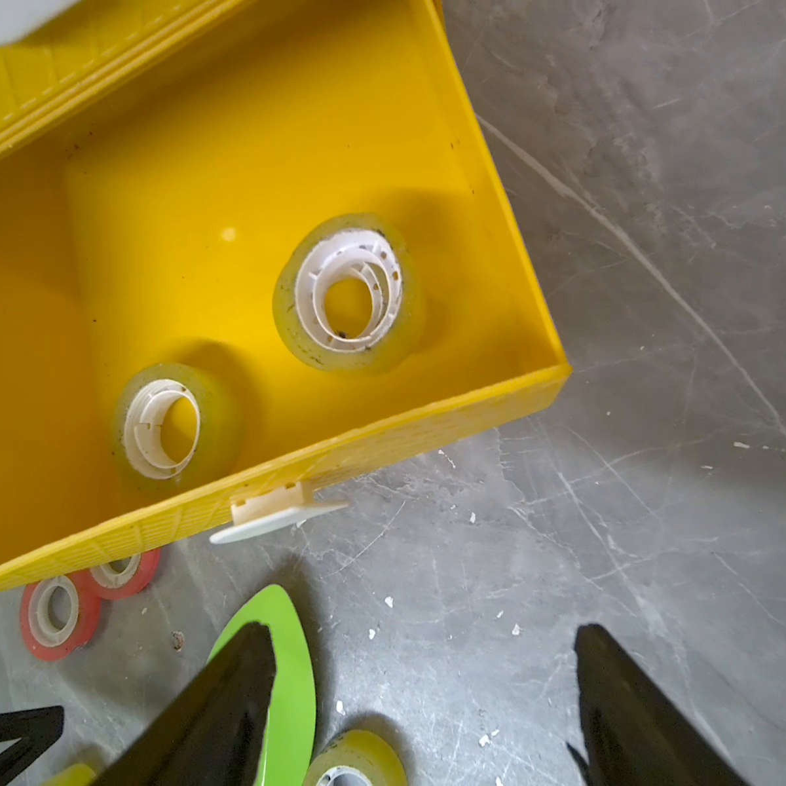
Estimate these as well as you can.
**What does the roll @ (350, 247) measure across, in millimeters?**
51 mm.

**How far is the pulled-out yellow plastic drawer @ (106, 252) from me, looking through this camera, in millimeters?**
202 mm.

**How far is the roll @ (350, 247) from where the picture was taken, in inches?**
6.0 in.

